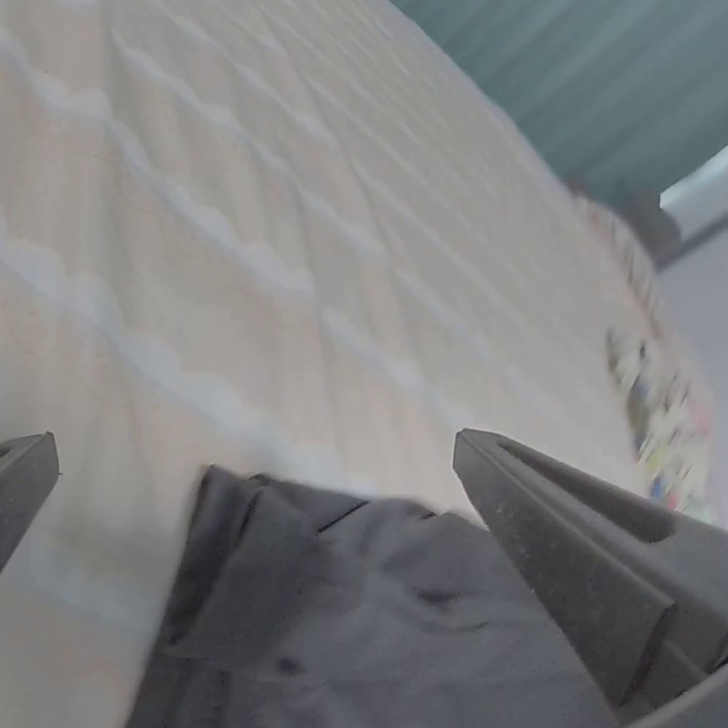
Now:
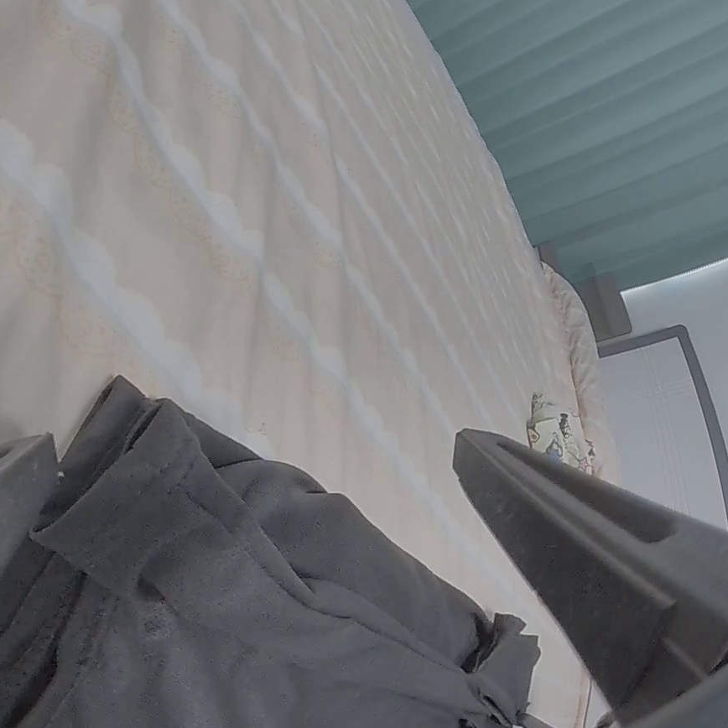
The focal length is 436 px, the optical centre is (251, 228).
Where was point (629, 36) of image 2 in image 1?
out of view
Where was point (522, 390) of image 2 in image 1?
[595, 332]
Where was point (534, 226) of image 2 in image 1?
[556, 159]
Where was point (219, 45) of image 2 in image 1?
[208, 91]
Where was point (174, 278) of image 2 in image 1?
[236, 345]
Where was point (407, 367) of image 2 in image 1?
[481, 351]
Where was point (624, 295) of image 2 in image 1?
[663, 201]
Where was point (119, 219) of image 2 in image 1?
[166, 304]
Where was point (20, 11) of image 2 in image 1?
[5, 122]
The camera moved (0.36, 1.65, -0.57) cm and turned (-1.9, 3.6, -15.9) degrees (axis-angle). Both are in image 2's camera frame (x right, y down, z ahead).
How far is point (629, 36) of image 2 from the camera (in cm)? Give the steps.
Same point in image 1: out of view, so can't triangulate
Depth by eye ≈ 107.8 cm
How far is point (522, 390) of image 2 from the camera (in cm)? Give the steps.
Same point in image 1: (595, 332)
Lens distortion: too large to triangulate
Depth by eye ≈ 61.6 cm
